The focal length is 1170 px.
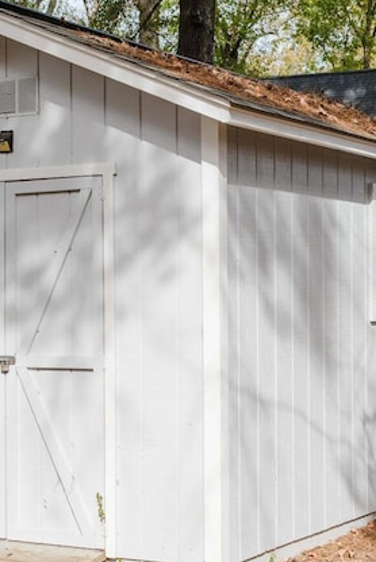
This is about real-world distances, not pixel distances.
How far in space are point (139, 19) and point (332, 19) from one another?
1722 centimetres

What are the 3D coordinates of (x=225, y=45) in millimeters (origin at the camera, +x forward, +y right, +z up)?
(30319, 950, 6063)

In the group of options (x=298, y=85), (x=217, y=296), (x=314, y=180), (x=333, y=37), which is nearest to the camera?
(x=217, y=296)

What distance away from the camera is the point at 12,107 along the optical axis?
729 centimetres

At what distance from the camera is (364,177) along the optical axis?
8508 millimetres

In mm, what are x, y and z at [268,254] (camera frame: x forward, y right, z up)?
(7166, 488, 160)

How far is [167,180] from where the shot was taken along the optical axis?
678 cm

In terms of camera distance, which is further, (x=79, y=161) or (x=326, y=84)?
(x=326, y=84)

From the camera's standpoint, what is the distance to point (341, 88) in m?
23.3

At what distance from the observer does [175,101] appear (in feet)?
21.4

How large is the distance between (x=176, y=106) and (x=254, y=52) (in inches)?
1254

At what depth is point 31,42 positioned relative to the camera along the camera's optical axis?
699cm

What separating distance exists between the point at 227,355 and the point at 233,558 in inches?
45.5

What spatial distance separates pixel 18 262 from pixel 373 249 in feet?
8.98

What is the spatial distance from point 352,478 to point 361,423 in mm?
401

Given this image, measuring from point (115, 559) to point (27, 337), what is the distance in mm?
1461

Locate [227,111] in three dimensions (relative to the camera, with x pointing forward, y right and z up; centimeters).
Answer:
(639, 22, 92)

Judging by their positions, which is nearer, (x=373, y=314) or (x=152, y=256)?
(x=152, y=256)

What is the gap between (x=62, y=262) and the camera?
7.12m

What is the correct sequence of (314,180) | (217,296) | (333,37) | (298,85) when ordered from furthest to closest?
(333,37) → (298,85) → (314,180) → (217,296)

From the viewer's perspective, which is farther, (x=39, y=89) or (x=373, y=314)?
(x=373, y=314)

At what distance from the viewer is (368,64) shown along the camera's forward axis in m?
34.1

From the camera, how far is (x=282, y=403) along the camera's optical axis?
7266 millimetres
